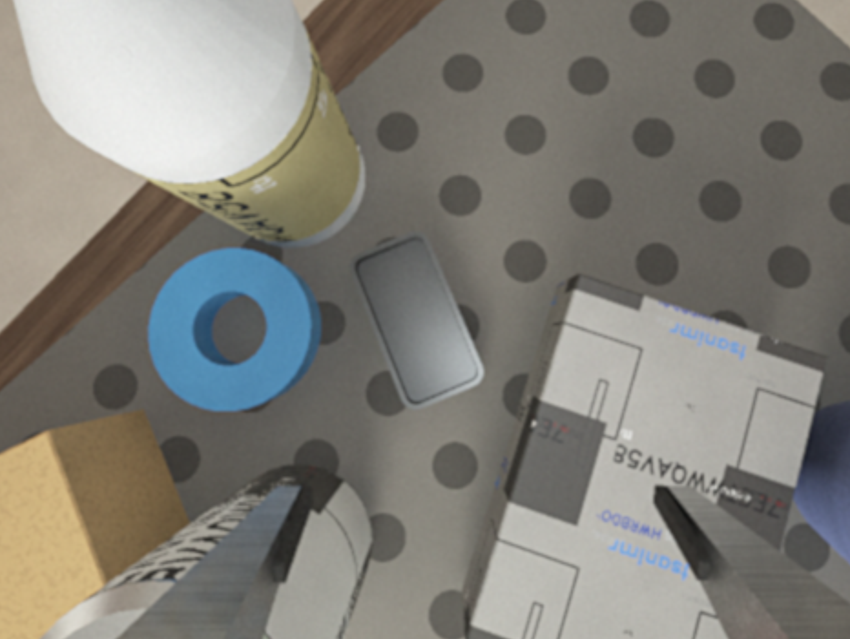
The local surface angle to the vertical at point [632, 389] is 90°.
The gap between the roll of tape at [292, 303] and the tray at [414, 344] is 2.1 centimetres.
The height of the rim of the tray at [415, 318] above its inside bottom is 0.9 centimetres.
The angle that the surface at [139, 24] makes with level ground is 58°.
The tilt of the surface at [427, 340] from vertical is 90°.
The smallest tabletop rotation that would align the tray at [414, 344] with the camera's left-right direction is 67°.
